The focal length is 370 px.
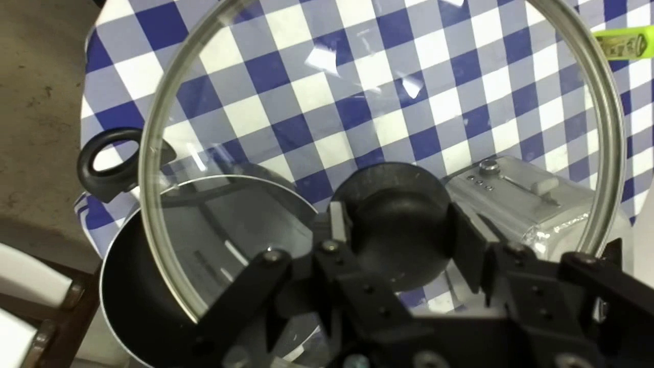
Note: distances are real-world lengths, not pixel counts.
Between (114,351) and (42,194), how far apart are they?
1.932ft

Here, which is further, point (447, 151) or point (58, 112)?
point (58, 112)

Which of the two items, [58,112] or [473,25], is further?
[58,112]

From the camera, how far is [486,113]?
54.4cm

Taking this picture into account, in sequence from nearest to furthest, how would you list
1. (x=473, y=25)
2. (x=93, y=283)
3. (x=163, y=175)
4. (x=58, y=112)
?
1. (x=163, y=175)
2. (x=473, y=25)
3. (x=93, y=283)
4. (x=58, y=112)

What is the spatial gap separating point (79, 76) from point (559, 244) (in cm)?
117.1

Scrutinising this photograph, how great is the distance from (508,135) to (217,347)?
57.7 centimetres

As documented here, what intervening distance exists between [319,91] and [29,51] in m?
0.948

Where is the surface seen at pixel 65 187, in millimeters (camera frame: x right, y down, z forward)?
(-762, 10, 1095)

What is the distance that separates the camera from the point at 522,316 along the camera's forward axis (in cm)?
8.8

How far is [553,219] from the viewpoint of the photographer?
1.335 feet

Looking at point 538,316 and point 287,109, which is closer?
point 538,316

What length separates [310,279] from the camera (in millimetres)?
117

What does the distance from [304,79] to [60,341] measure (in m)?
0.661

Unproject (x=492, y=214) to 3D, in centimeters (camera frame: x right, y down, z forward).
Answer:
(20.3, 3.7, 45.8)

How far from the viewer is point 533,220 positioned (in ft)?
1.363

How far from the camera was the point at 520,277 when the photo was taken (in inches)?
4.03

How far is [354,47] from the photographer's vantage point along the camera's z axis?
470 mm

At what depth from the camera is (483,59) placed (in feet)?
1.697

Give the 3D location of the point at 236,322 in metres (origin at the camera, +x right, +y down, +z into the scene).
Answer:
(-0.022, 0.033, 0.090)

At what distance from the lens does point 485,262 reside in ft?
0.429

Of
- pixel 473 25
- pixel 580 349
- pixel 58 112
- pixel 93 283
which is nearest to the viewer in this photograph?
pixel 580 349

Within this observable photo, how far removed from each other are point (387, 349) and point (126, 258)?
41.7 centimetres
